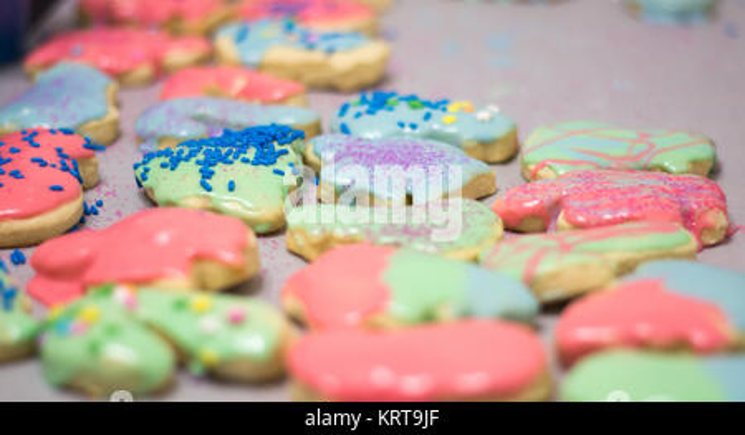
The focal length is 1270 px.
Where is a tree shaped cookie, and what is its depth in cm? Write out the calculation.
Location: (401, 290)
Edges: (285, 286), (533, 300)
Apparent span = sqrt((533 - 285)^2 + (300 - 286)^2) = 248 px
Real span: about 8.0 cm
Distance = focal length * real span / apparent span = 1270 * 8.0 / 248 = 41.0 cm
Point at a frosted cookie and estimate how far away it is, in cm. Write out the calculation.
Location: (421, 364)
Edges: (288, 368), (543, 361)
Apparent span = sqrt((543 - 288)^2 + (368 - 361)^2) = 255 px
Real span: about 7.5 cm
Distance = focal length * real span / apparent span = 1270 * 7.5 / 255 = 37.4 cm
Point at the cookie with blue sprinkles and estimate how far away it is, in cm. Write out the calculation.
Location: (431, 123)
Edges: (340, 109), (517, 136)
Apparent span = sqrt((517 - 340)^2 + (136 - 109)^2) = 179 px
Real span: about 7.5 cm
Distance = focal length * real span / apparent span = 1270 * 7.5 / 179 = 53.2 cm
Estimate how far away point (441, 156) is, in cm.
50.1
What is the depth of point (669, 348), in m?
0.385
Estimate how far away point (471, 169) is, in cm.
49.4
